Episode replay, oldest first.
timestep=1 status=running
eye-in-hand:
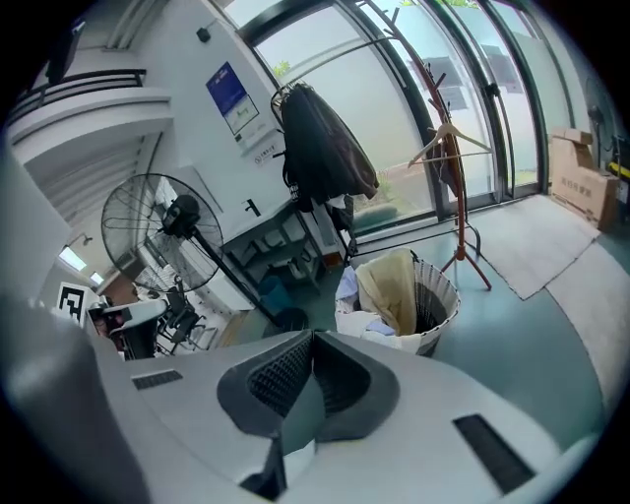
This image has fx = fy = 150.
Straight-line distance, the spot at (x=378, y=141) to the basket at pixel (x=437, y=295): 129 centimetres.
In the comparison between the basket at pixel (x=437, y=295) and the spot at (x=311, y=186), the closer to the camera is the basket at pixel (x=437, y=295).
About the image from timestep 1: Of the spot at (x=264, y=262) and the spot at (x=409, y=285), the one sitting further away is the spot at (x=264, y=262).
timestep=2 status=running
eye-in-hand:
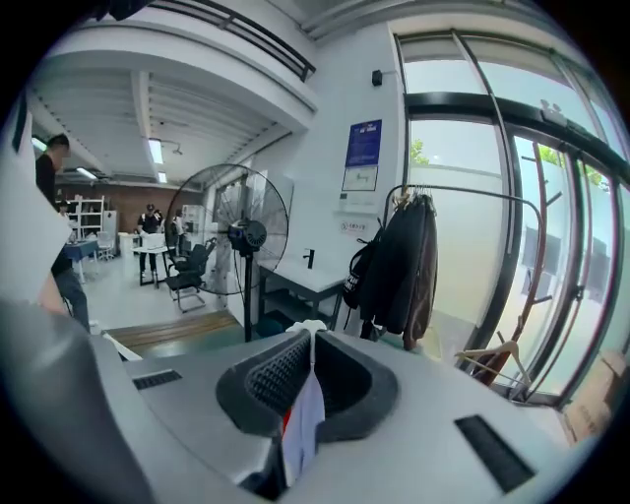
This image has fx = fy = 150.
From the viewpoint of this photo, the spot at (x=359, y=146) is 106 centimetres away.
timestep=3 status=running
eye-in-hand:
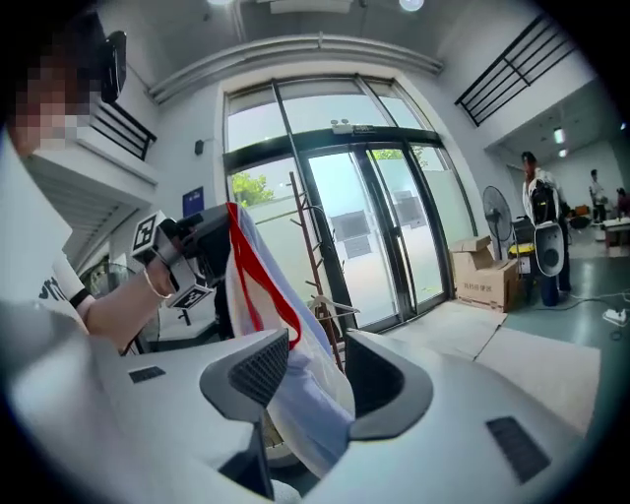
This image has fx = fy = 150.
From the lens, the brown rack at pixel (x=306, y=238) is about 94 centimetres away.
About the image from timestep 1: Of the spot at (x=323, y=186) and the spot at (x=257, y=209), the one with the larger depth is the spot at (x=257, y=209).
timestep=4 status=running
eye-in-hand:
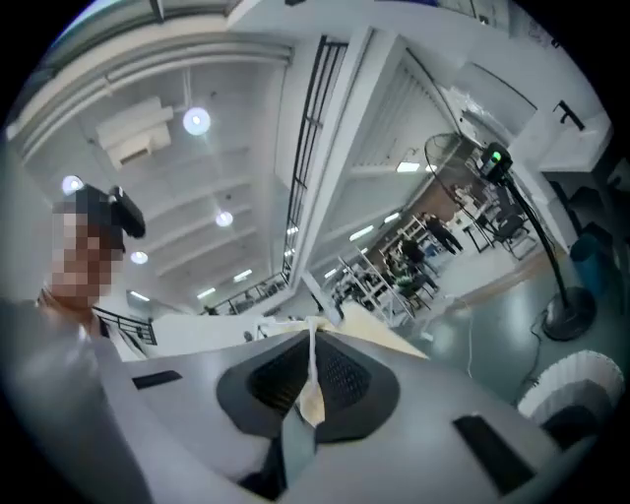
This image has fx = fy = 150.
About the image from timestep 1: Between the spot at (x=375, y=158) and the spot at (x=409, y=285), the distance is 117 centimetres.
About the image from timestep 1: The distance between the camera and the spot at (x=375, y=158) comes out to 115 centimetres.
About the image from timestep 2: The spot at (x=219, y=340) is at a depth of 118 centimetres.
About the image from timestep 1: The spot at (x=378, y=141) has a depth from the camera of 104 centimetres.
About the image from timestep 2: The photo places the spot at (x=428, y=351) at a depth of 107 centimetres.
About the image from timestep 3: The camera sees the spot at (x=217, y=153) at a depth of 142 centimetres.
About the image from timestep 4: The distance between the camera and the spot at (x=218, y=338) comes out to 359 centimetres.
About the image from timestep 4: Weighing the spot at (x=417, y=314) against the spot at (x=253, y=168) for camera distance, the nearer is the spot at (x=417, y=314).
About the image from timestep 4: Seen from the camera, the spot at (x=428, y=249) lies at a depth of 397 centimetres.
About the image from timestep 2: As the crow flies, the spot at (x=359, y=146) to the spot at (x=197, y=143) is 307 centimetres.
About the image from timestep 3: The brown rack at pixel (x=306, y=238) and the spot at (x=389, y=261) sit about 121 centimetres from each other.
